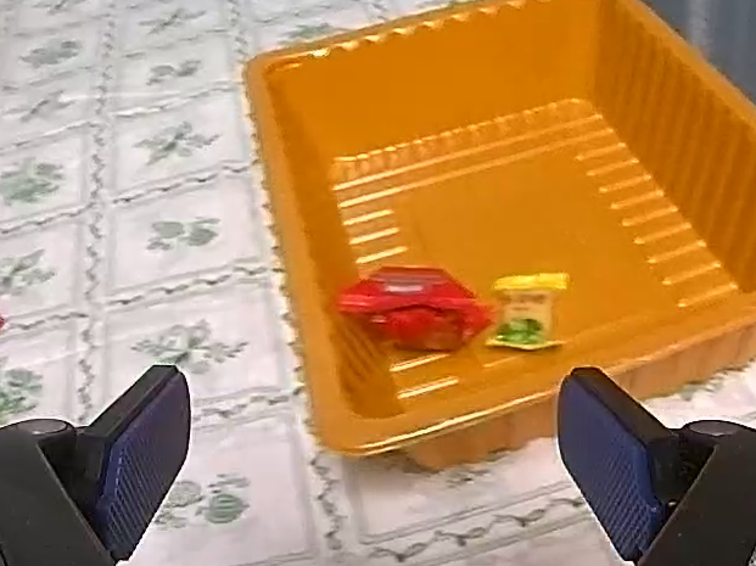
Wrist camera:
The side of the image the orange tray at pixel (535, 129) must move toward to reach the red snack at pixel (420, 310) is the left.
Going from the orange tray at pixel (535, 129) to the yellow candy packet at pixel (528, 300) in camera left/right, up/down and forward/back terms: 2.4 centimetres left, 7.8 centimetres down and 12.0 centimetres back.
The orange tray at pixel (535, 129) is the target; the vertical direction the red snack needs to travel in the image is up.
